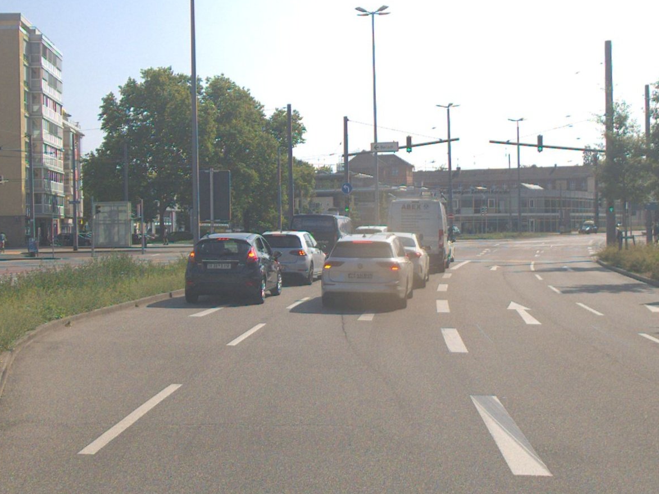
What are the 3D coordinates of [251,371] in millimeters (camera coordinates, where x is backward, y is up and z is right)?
(-10046, -1311, -864)

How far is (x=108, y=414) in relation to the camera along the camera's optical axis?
7.52 m

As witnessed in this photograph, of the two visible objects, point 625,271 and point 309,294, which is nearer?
point 309,294

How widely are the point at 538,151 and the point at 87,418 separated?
4324 cm

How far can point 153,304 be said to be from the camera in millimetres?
18454

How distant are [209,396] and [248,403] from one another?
51cm

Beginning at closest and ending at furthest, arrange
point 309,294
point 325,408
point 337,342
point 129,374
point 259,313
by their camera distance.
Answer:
point 325,408 < point 129,374 < point 337,342 < point 259,313 < point 309,294

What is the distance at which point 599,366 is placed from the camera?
1079 cm

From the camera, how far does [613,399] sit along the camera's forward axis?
8.59 m

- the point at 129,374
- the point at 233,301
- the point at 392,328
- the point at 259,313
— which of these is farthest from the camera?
the point at 233,301

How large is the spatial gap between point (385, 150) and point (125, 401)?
41.7m

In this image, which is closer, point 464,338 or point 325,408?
point 325,408

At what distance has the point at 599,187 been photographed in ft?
131

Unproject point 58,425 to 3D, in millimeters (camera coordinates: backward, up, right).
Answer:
(-7071, -1338, -2133)

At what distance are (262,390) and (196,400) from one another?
912mm

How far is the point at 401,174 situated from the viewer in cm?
4930

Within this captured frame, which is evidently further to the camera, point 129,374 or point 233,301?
point 233,301

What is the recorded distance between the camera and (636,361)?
11.2 metres

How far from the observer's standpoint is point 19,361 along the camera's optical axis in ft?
34.5

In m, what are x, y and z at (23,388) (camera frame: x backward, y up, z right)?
(-8.73, -1.31, -2.97)

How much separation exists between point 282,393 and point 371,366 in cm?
198

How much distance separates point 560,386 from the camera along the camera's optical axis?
9.18 m

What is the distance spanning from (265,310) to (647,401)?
381 inches
